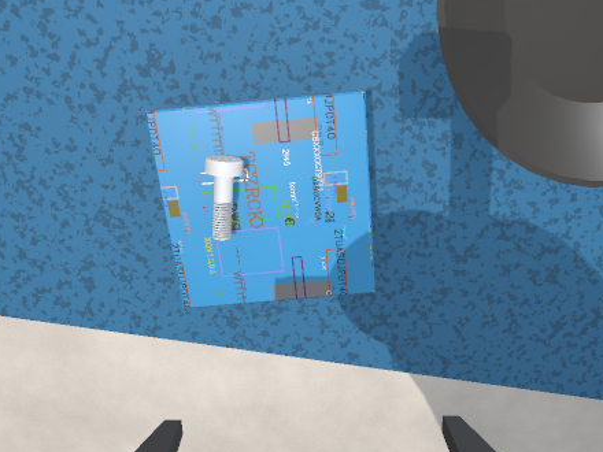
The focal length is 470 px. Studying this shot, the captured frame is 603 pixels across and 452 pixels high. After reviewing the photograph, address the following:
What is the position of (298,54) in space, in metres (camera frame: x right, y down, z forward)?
(-0.002, -0.077, 0.208)

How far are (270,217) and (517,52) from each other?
130 mm

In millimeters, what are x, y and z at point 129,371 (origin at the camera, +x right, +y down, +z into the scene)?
(-96, 81, 262)

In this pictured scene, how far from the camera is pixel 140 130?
22.0 cm

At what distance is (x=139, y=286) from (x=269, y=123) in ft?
0.379

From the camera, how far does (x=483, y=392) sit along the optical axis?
0.264 m

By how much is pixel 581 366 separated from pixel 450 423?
19.9 centimetres

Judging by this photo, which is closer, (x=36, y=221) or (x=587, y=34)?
(x=587, y=34)

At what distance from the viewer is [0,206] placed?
0.232 metres

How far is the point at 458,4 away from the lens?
183 mm

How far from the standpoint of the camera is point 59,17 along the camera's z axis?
0.672 ft

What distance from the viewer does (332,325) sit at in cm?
25.1

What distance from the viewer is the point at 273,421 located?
27.1cm

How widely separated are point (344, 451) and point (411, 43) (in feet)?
0.751

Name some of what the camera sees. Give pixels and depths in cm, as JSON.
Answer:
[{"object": "plate", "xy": [559, 65], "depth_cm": 20.4}, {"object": "box", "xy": [274, 197], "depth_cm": 20.1}, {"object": "bolt", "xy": [222, 192], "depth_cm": 18.9}]

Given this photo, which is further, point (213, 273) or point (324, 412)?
point (324, 412)

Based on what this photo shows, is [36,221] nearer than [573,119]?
No

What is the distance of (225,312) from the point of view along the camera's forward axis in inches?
9.80
